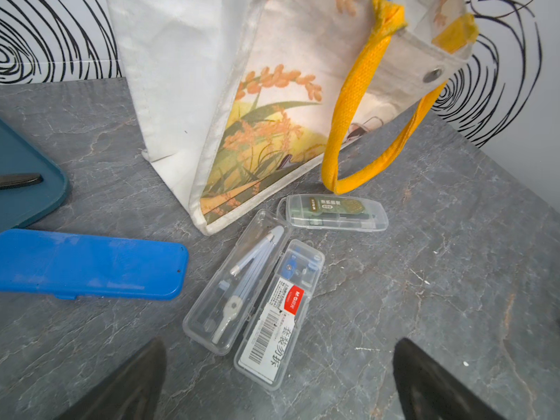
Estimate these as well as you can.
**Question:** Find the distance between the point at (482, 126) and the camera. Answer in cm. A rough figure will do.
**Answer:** 51

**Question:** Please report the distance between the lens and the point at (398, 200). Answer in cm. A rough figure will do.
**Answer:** 34

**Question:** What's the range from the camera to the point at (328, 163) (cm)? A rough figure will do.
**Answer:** 22

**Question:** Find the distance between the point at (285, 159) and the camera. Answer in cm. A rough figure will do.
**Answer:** 24

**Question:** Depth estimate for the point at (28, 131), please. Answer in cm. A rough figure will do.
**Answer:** 29

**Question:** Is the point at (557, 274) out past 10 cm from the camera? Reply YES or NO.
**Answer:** YES

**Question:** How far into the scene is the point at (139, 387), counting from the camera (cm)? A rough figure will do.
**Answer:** 8

